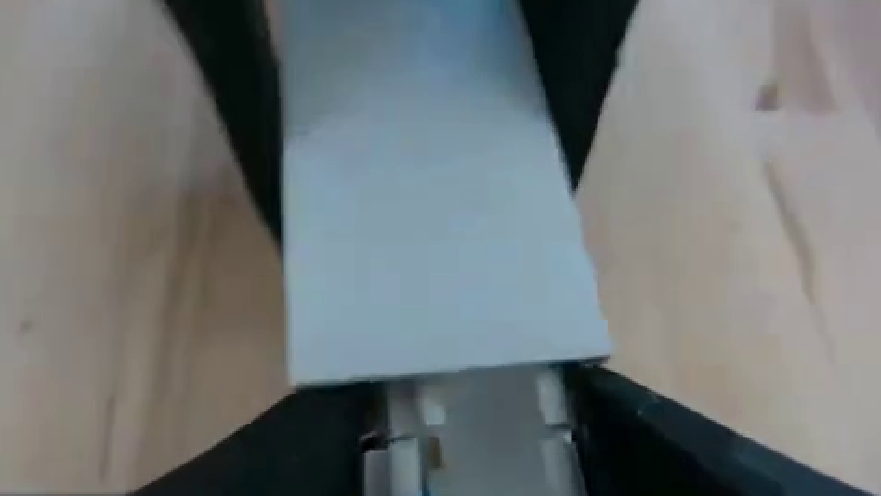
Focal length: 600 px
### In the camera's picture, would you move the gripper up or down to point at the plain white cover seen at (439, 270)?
Up.

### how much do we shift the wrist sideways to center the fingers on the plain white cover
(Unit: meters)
0.005m to the left.

